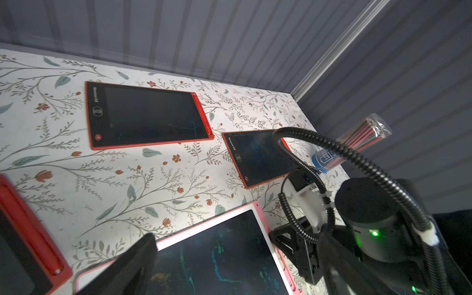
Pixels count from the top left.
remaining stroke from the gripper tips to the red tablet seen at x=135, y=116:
25.0cm
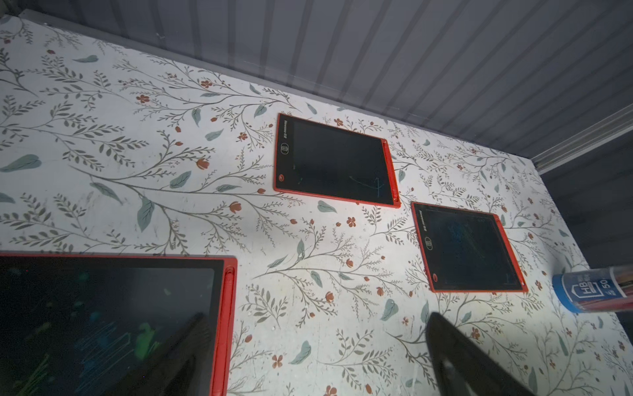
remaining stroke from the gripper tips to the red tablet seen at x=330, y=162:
30.1cm
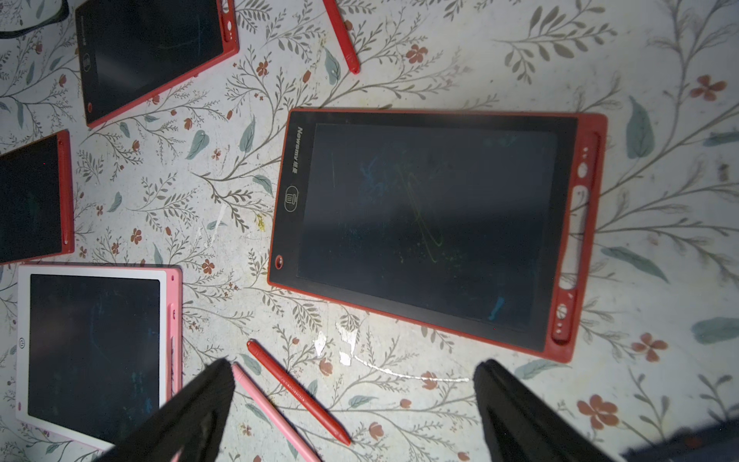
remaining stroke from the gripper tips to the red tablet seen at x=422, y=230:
10.5cm
